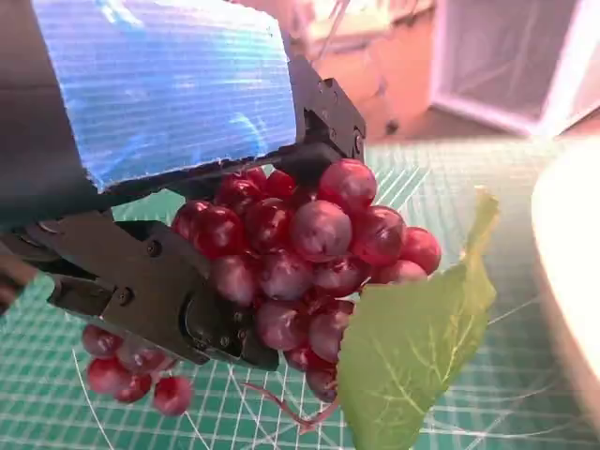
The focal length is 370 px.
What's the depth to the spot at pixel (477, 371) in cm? roughly 18 centimetres
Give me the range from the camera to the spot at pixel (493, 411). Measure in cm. roughly 16 centimetres
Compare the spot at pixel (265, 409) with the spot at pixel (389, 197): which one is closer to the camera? the spot at pixel (265, 409)
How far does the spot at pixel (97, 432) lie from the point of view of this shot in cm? roughly 18 centimetres
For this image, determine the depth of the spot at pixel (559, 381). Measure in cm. roughly 17 centimetres
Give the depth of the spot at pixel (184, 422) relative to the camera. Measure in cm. roughly 18 centimetres
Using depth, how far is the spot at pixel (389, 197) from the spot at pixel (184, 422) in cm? roughly 21 centimetres
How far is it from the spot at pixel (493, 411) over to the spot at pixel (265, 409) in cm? roughly 10 centimetres
